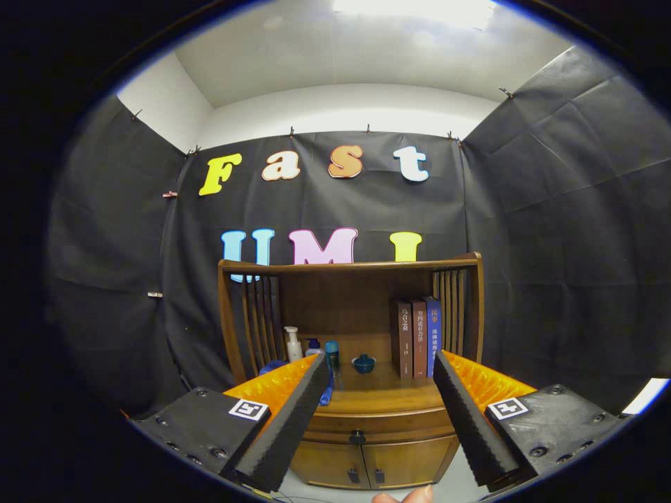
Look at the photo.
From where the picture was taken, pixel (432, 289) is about 72.1 cm away.
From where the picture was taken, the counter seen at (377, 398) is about 45.5 cm away.
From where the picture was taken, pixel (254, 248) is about 116.1 cm away.
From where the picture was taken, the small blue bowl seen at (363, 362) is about 61.9 cm away.
